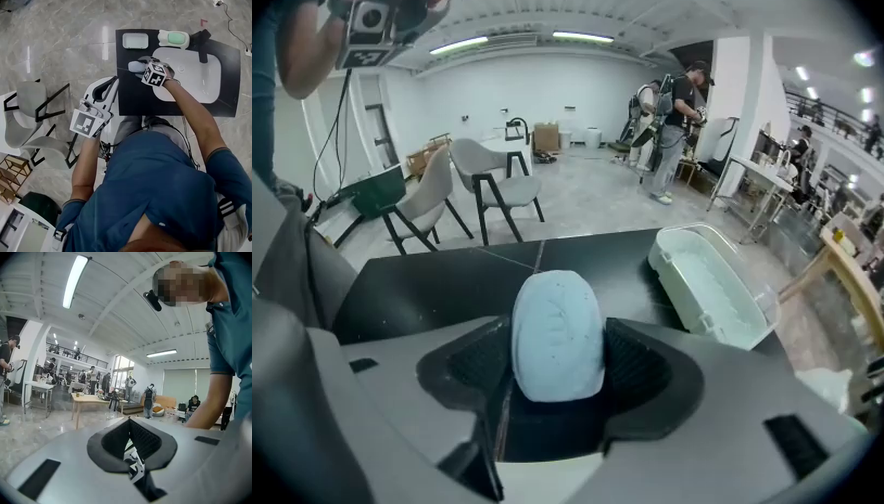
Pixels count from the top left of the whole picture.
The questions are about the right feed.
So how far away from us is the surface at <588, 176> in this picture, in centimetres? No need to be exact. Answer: Approx. 230 centimetres.
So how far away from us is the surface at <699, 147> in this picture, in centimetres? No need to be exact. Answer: Approx. 205 centimetres.
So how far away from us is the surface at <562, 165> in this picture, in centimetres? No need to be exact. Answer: Approx. 268 centimetres.
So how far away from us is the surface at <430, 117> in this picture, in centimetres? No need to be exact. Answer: Approx. 262 centimetres.
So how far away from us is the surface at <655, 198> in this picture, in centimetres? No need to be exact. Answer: Approx. 186 centimetres.
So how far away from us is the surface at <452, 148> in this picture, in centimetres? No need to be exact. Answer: Approx. 69 centimetres.
